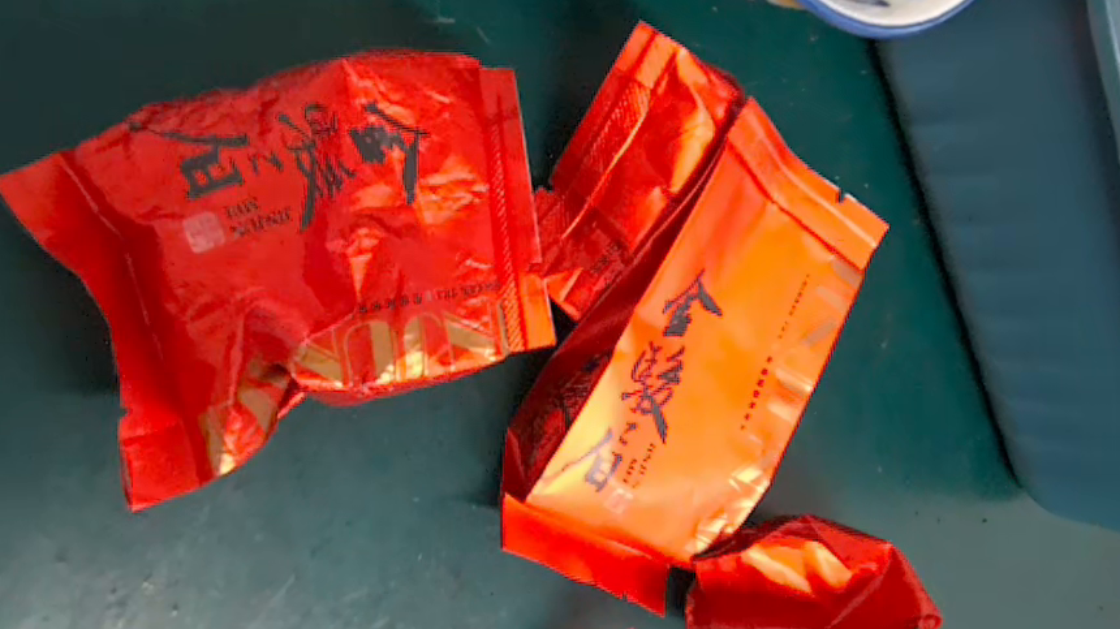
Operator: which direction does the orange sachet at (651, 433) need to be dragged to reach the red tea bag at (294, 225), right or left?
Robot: left
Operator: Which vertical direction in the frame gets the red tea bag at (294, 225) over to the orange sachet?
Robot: down
